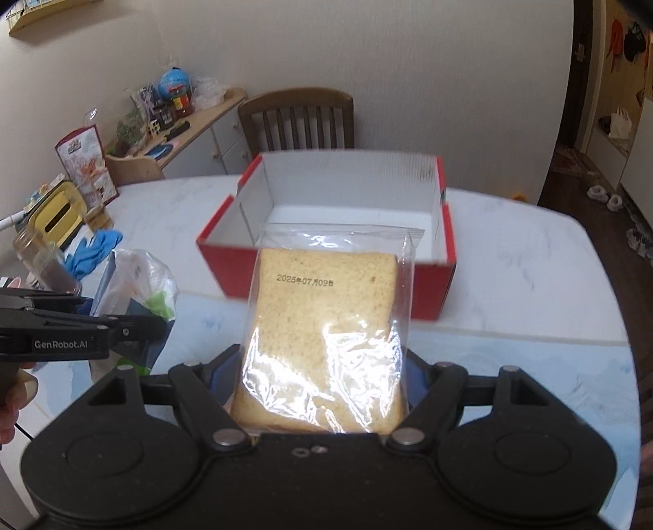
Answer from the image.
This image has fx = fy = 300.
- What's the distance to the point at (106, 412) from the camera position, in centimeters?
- 5.5 cm.
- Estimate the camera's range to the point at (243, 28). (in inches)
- 32.5 in.
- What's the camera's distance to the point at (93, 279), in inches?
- 19.0 in.
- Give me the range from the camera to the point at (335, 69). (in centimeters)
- 92.4 cm.
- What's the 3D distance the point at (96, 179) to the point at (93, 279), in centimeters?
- 33.5 cm.
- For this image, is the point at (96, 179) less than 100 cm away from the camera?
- Yes.
